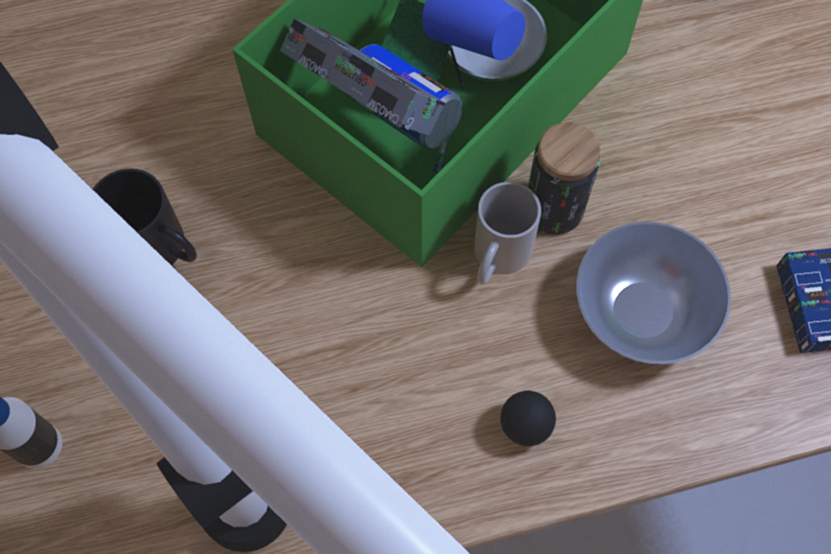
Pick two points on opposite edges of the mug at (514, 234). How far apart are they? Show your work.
True span ≈ 6.2 cm
Endpoints: (476, 231), (535, 237)
Span in pixels = √((535 − 476)² + (237 − 231)²) = 59 px
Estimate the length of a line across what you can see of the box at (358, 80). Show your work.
True span ≈ 4.2 cm
Endpoints: (350, 95), (372, 59)
Span in pixels = √((372 − 350)² + (95 − 59)²) = 42 px
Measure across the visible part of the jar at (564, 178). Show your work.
True span ≈ 6.5 cm
Endpoints: (530, 172), (592, 184)
Span in pixels = √((592 − 530)² + (184 − 172)²) = 63 px
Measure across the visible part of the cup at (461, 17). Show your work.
True span ≈ 11.2 cm
Endpoints: (424, 6), (522, 37)
Span in pixels = √((522 − 424)² + (37 − 6)²) = 103 px
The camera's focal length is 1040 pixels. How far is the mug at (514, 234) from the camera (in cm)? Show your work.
Depth = focal length × true span / span in pixels = 1040 × 6.2 / 59 = 109.3 cm
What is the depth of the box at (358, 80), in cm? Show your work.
Depth = focal length × true span / span in pixels = 1040 × 4.2 / 42 = 104.0 cm
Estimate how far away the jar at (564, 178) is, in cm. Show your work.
Depth = focal length × true span / span in pixels = 1040 × 6.5 / 63 = 107.3 cm
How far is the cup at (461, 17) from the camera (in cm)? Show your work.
Depth = focal length × true span / span in pixels = 1040 × 11.2 / 103 = 113.1 cm
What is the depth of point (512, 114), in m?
1.07
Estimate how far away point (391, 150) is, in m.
1.22
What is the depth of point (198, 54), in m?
1.28
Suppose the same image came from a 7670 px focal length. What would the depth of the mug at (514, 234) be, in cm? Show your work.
Depth = focal length × true span / span in pixels = 7670 × 6.2 / 59 = 806.0 cm
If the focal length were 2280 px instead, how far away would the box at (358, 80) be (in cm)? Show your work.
Depth = focal length × true span / span in pixels = 2280 × 4.2 / 42 = 228.0 cm
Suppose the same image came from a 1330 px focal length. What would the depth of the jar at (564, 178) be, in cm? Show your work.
Depth = focal length × true span / span in pixels = 1330 × 6.5 / 63 = 137.2 cm
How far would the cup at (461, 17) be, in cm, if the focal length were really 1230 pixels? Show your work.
Depth = focal length × true span / span in pixels = 1230 × 11.2 / 103 = 133.7 cm
